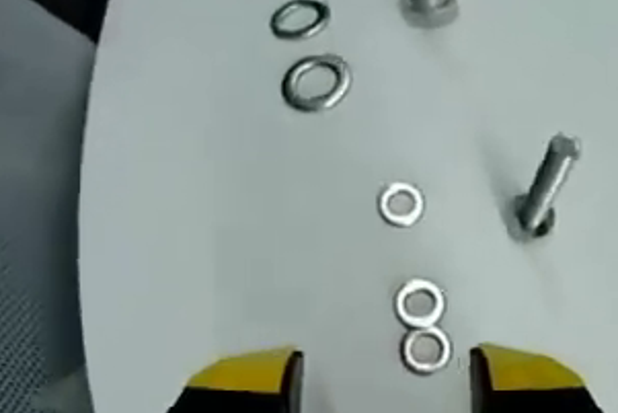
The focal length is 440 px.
Input: How far away from the viewer does the washer seen at (309, 103) sit?
Output: approximately 0.209 meters
Input: Judging by the image, how wide do you think the washer seen at (309, 103) is?
Output: approximately 0.035 meters
